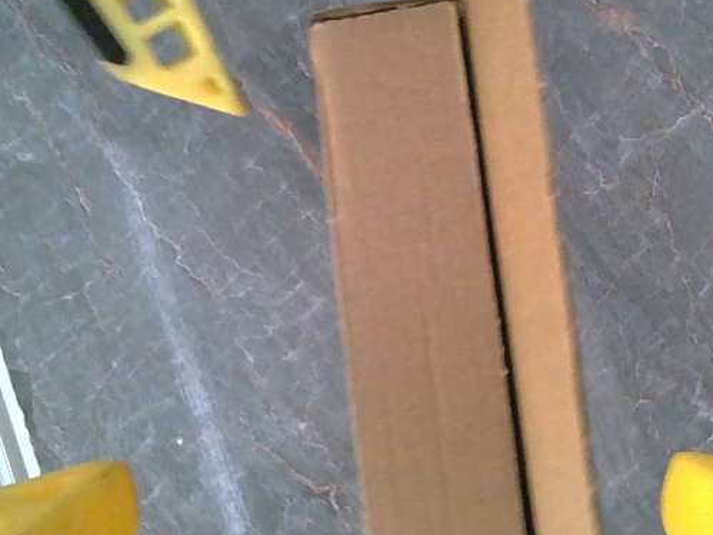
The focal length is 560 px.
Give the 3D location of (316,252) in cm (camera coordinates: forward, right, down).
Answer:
(28.8, -2.0, -0.8)

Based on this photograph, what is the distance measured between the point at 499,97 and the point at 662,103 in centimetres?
19.3

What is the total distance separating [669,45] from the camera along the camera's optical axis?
0.27m

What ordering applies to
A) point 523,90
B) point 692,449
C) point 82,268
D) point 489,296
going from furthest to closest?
point 82,268
point 692,449
point 489,296
point 523,90

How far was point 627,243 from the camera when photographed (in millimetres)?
269

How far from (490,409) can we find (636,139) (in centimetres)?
19.7

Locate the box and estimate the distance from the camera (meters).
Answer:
(426, 335), 0.140 meters

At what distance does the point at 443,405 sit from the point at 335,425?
15.4 cm

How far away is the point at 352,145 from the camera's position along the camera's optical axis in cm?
14.3

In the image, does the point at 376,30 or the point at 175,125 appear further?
the point at 175,125

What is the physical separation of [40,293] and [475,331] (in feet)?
0.84

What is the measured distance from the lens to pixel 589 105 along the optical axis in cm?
27.4

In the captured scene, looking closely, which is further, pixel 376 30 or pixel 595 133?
pixel 595 133

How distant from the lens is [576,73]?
27.6cm

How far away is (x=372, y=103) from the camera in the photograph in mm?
142

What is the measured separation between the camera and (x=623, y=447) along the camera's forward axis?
0.27m

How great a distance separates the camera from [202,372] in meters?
0.29

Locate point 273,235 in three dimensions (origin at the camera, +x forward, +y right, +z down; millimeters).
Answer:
(291, -42, -16)
